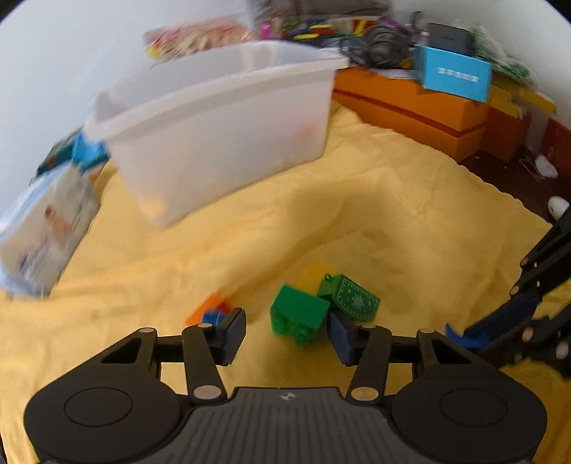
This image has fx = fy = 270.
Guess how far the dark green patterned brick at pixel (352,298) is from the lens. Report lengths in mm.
155 millimeters.
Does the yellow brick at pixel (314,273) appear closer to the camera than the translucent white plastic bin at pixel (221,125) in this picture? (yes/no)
Yes.
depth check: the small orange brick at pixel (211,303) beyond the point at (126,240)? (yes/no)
No.
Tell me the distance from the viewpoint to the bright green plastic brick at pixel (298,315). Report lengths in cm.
14.8 centimeters.
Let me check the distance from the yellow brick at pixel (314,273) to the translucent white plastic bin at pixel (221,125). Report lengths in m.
0.154 meters.
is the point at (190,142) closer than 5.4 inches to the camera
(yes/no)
No.
